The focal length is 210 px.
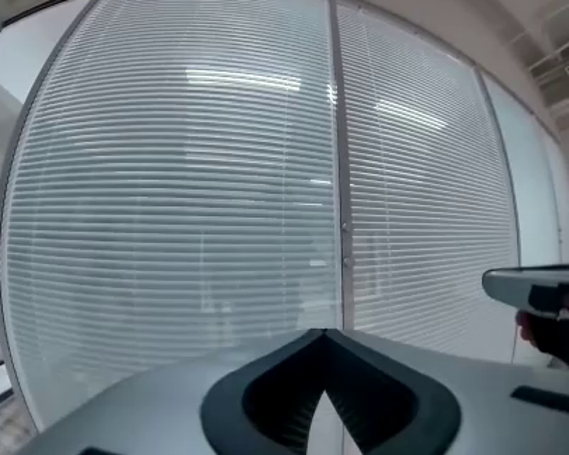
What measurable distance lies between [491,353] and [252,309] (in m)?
1.059

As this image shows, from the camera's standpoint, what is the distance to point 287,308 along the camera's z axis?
52.0 centimetres

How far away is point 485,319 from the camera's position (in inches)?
23.81

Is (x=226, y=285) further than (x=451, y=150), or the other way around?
(x=451, y=150)

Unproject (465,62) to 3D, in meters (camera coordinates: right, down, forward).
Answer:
(1.097, -1.093, 0.844)

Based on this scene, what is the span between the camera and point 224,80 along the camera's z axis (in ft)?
1.900

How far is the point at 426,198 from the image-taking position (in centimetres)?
62.9

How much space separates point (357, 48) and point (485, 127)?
80.3cm

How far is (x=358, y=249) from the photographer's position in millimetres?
566

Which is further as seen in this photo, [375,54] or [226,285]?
[375,54]

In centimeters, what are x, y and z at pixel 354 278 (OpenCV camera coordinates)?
(19.1, 14.3, 55.2)

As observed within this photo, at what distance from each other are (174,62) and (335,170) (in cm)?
62.3

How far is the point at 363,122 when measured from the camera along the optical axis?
63.1cm

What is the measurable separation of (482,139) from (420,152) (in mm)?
522

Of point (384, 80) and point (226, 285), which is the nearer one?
point (226, 285)

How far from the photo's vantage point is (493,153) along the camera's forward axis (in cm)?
74.3

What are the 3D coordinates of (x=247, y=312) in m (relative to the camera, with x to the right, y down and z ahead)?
(-0.094, 0.207, 0.504)

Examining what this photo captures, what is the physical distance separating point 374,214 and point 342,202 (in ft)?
0.360

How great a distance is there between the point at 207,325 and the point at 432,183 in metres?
0.836

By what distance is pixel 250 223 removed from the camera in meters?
0.539

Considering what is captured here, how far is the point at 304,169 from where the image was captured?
58.0 centimetres
